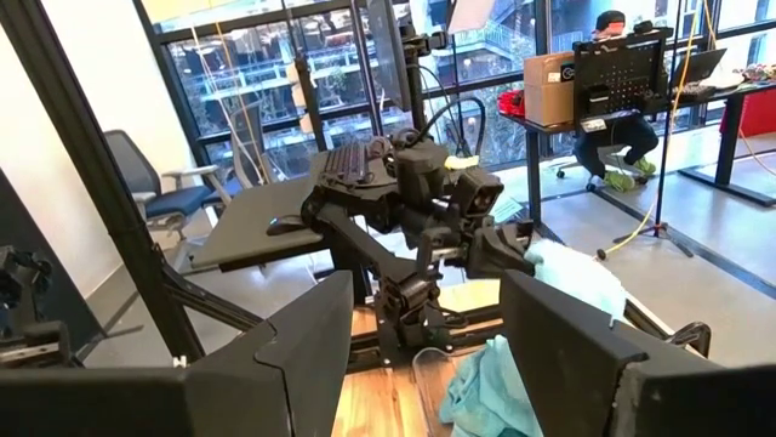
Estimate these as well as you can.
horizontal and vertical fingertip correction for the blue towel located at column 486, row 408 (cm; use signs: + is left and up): -9.6, -31.5
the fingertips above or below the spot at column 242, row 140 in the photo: below
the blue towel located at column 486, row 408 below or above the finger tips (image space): below
